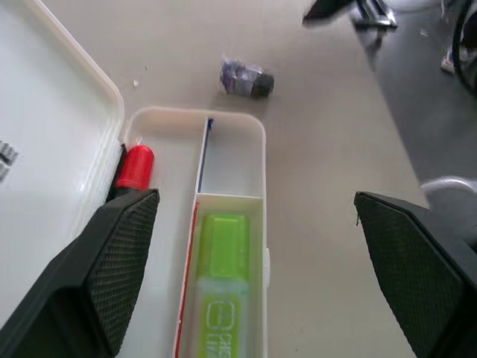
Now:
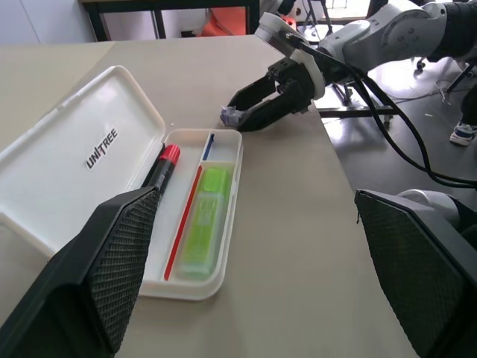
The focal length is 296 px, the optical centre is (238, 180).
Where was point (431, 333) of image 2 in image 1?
on the gripper
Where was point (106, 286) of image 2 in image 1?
on the gripper
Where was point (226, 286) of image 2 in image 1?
out of view
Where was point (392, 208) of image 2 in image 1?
on the gripper
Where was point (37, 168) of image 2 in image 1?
out of view
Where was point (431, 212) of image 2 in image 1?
on the gripper
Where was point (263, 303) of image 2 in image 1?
out of view
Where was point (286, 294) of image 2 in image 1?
out of view
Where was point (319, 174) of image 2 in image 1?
hidden
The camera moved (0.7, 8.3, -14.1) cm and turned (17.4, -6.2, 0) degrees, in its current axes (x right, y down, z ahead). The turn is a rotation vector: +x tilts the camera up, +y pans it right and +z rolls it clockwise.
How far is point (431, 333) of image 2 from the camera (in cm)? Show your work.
In image 1: it moves with the camera, so can't triangulate
Estimated depth ≈ 6.5 cm
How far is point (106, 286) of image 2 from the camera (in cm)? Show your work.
In image 1: it moves with the camera, so can't triangulate
Estimated depth ≈ 6.3 cm
